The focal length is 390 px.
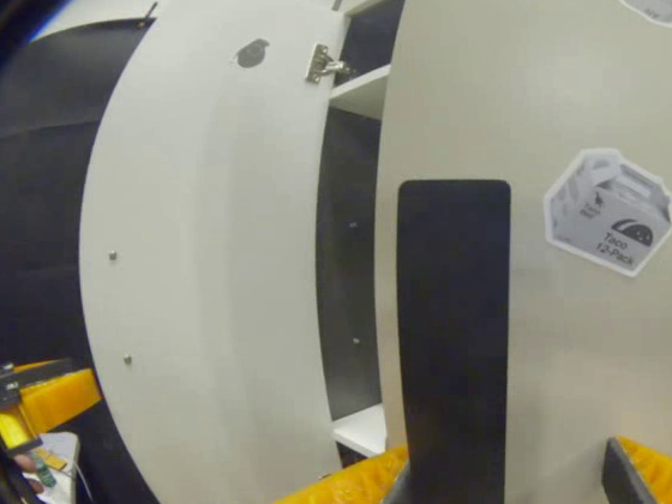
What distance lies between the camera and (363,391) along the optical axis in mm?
479

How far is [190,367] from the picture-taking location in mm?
353

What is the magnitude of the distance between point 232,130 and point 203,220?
4.25 inches

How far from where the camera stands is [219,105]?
1.241ft

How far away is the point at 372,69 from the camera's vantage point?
49.0 cm

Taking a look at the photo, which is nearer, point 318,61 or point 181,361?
point 181,361

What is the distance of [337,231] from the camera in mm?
479

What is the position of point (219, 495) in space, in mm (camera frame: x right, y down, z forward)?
(-163, 270, 331)

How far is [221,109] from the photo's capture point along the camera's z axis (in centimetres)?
38.1

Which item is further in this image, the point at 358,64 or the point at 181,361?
the point at 358,64

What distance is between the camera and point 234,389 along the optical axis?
1.233ft

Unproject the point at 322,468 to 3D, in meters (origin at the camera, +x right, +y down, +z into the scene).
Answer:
(-0.044, 0.287, 0.410)

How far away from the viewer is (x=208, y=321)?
0.37 metres

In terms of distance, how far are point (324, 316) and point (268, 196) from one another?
169mm

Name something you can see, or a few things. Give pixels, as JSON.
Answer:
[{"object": "black handle", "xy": [453, 360]}]

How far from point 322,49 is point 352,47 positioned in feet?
0.16

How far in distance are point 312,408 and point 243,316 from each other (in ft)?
0.48
